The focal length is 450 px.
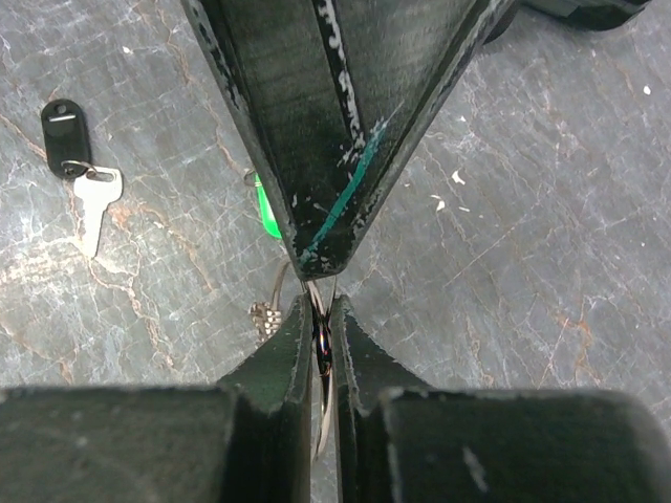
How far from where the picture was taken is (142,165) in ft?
0.860

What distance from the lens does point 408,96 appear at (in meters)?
0.093

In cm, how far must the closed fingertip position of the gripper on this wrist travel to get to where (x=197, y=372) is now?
12.8

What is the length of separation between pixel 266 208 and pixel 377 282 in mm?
82

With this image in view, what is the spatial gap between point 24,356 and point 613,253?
0.379 meters

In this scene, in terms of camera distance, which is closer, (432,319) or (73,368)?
(73,368)

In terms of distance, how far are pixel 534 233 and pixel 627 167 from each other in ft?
0.355

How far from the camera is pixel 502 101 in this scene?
337mm

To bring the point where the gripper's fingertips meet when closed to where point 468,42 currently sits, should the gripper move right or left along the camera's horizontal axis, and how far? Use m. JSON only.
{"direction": "right", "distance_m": 0.029}

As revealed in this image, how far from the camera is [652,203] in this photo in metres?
0.350

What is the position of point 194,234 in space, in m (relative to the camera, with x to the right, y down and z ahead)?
(-0.082, -0.010, 0.261)

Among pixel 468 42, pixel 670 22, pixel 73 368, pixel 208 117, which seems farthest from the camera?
pixel 670 22

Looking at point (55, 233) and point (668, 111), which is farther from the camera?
point (668, 111)

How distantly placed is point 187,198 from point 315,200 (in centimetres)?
18.3

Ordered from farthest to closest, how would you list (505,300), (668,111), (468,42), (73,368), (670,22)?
(670,22), (668,111), (505,300), (73,368), (468,42)

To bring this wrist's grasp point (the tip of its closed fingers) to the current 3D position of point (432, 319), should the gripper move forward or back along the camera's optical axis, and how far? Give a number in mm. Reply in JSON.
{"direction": "forward", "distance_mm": 136}

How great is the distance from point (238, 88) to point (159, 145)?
202 mm

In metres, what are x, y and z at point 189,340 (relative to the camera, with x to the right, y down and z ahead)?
(-0.080, 0.049, 0.247)

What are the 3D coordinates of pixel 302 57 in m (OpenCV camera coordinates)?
(-0.006, -0.037, 0.087)

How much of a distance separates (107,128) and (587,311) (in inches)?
13.08

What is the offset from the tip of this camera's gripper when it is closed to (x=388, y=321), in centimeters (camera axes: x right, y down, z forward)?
(3.6, 2.5, 12.8)

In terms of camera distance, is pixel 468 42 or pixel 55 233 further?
pixel 55 233

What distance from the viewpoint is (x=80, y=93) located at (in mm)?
263

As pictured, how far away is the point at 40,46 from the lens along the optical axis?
0.861 feet

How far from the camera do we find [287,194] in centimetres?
10.1

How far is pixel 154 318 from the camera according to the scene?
24.5 centimetres

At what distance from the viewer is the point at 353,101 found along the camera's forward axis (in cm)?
9.2
